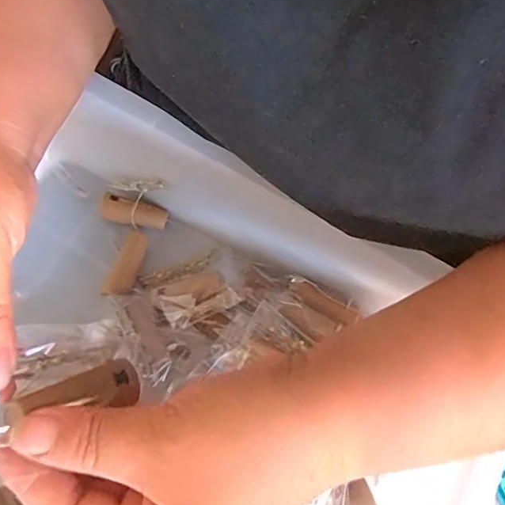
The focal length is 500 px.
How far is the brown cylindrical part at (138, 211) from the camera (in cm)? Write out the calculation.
Edge pixels: (99, 206), (168, 218)
True span ~ 5.2 cm
Apparent span = sqrt((168 - 99)**2 + (218 - 206)**2) = 70 px
Distance = focal length * true span / apparent span = 500 * 5.2 / 70 = 37.1 cm
